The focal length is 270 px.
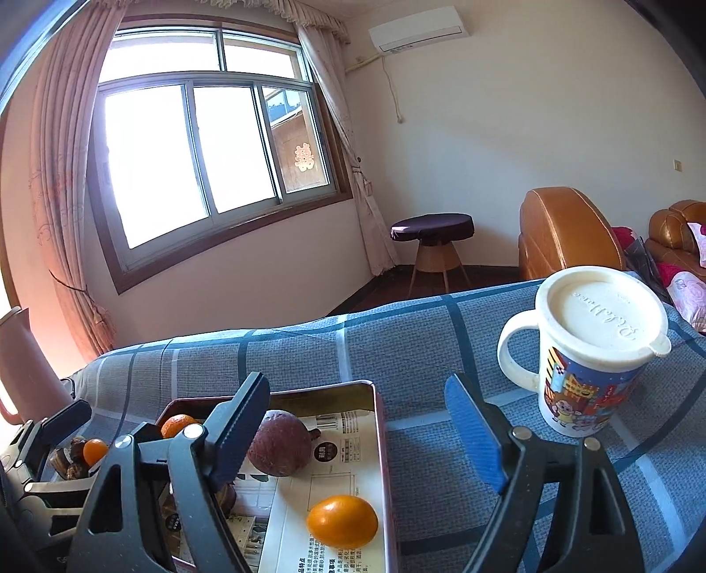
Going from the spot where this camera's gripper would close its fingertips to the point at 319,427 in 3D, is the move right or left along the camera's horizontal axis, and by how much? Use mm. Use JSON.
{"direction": "left", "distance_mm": 32}

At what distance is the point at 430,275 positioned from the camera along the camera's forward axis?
6.395 ft

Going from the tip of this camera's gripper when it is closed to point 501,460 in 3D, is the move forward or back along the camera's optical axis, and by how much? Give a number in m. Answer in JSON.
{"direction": "back", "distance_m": 0.067}

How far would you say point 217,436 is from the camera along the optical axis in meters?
0.070

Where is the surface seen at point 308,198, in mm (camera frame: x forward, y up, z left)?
(1825, 758, 341)

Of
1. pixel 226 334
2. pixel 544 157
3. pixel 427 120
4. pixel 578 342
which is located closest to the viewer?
pixel 578 342

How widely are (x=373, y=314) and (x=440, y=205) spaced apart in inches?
85.14

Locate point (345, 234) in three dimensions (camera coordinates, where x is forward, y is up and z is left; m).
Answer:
(2.108, 0.552, 0.080)

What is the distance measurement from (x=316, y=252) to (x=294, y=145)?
0.847m

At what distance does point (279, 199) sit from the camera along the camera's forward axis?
1.638 m

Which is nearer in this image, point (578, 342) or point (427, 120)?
point (578, 342)

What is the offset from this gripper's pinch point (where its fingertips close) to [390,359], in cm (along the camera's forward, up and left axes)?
(9.5, -1.0, -2.8)

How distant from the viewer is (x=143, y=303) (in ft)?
3.018

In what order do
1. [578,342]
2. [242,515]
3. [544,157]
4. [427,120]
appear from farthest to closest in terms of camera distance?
1. [427,120]
2. [544,157]
3. [242,515]
4. [578,342]

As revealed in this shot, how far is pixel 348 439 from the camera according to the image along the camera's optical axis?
19.5 centimetres

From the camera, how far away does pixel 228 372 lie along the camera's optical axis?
24.9 cm

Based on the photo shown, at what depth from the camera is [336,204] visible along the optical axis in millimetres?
1993

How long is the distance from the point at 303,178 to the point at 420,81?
1.308 metres

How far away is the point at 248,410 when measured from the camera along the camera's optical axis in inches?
3.51

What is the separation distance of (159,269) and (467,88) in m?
2.382

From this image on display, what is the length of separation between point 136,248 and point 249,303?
69.8cm

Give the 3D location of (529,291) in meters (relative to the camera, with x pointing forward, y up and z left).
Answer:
(0.225, 0.012, -0.169)

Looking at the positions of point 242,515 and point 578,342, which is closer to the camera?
point 578,342

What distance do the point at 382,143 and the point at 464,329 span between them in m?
2.342

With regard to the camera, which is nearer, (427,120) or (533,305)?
(533,305)

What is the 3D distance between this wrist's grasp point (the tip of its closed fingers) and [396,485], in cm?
9.4

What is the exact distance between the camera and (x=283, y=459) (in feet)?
0.484
